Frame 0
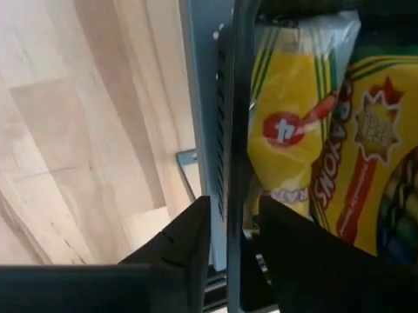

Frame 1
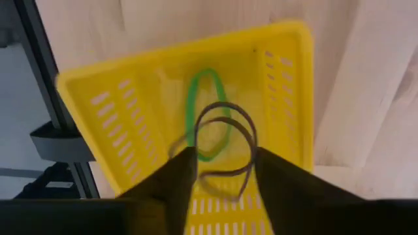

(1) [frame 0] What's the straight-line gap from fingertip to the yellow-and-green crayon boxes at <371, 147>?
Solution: Around 5.0 cm, I'd say.
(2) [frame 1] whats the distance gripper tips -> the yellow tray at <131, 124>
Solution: My estimate: 6.5 cm.
